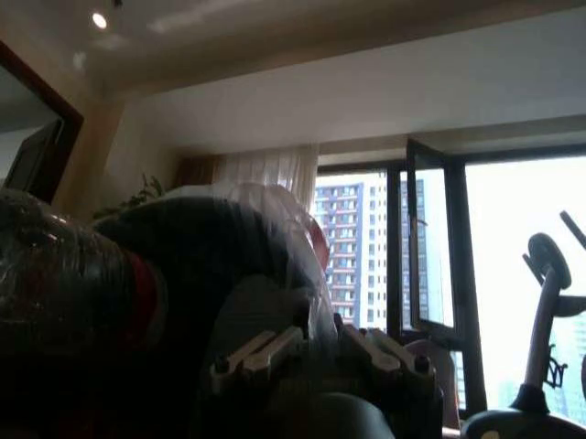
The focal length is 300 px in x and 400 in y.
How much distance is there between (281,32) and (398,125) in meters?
1.212

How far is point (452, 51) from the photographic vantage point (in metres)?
2.037

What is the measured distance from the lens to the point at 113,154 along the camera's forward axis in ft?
8.879

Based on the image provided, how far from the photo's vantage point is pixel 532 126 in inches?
98.93

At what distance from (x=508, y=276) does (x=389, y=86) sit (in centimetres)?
154.5

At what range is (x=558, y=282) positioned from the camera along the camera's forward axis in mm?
1549

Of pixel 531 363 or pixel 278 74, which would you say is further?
pixel 278 74

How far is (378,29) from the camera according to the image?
7.018 ft

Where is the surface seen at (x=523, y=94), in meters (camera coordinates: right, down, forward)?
(1.743, -0.753, 2.263)

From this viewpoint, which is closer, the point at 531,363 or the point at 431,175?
the point at 531,363

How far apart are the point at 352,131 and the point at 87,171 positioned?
7.995ft

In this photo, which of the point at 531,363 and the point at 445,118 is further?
the point at 445,118

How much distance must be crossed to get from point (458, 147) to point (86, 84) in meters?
3.604

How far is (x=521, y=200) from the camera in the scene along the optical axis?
2.624 meters

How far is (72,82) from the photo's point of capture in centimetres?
276.2

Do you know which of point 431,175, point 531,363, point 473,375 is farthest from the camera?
point 431,175

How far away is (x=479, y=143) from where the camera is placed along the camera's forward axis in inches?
107.23

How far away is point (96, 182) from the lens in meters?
2.566

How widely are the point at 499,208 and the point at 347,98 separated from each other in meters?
1.569

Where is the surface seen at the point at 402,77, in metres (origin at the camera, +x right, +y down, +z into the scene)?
(0.816, -0.852, 2.268)

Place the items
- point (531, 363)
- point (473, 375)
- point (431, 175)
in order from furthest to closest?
point (431, 175), point (473, 375), point (531, 363)

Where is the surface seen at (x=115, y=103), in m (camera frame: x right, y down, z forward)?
(-1.744, -0.887, 2.868)

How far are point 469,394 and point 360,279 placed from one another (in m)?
1.085
